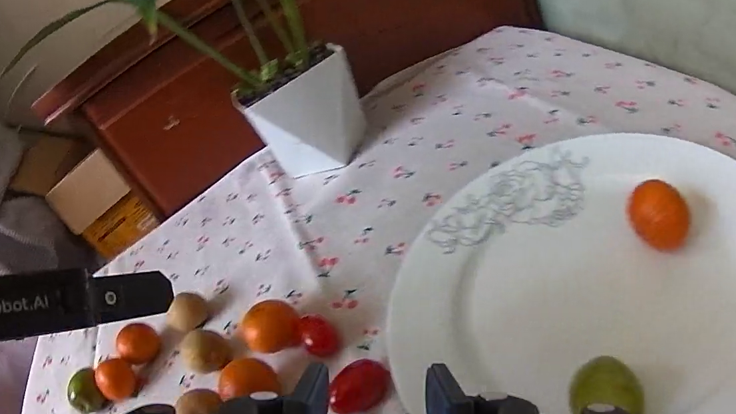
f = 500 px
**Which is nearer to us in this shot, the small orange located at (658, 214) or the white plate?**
The small orange.

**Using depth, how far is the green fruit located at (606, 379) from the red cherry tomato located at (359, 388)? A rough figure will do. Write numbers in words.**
Eleven centimetres.

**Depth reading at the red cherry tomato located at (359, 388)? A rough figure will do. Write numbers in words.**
Twenty-two centimetres.

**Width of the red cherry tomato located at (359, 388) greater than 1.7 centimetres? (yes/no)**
Yes.

